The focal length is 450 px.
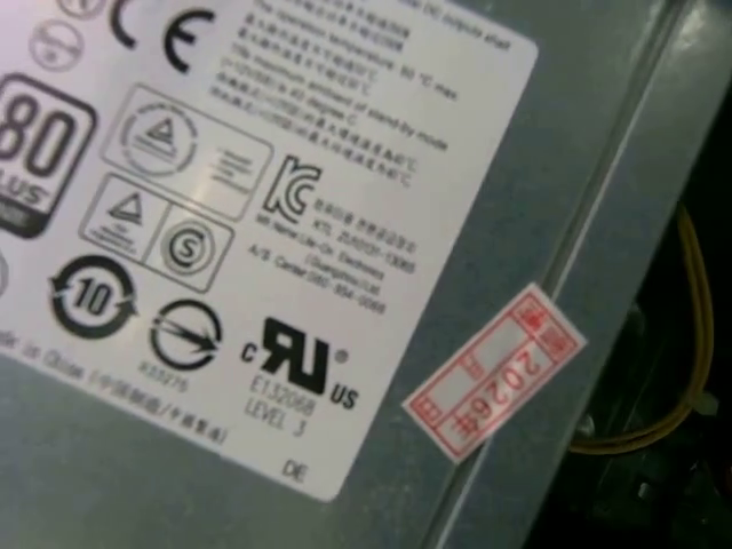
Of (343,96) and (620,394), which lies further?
(620,394)

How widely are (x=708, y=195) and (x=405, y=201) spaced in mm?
127

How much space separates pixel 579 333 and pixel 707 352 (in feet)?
0.315

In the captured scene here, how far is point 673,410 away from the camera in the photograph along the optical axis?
115mm

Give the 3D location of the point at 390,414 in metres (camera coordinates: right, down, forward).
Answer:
(0.002, 0.011, 0.037)

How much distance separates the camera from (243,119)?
0.038 metres

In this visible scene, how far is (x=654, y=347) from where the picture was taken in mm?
191

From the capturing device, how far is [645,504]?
186 millimetres

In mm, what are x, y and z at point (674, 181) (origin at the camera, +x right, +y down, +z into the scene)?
(27, -9, 39)

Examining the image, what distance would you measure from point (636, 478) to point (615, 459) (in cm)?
1.1

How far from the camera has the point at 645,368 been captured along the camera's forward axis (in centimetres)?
19.1

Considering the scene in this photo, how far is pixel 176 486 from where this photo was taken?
37 mm

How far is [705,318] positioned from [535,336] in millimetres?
95

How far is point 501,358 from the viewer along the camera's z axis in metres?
0.038

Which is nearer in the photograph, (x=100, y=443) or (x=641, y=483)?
(x=100, y=443)

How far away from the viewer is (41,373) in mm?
37

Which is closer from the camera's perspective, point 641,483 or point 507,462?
point 507,462

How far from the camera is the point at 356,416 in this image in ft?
0.122

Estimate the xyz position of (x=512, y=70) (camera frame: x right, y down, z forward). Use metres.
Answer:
(0.013, -0.018, 0.039)

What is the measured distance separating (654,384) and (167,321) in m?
0.208

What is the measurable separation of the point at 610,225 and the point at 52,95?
48mm
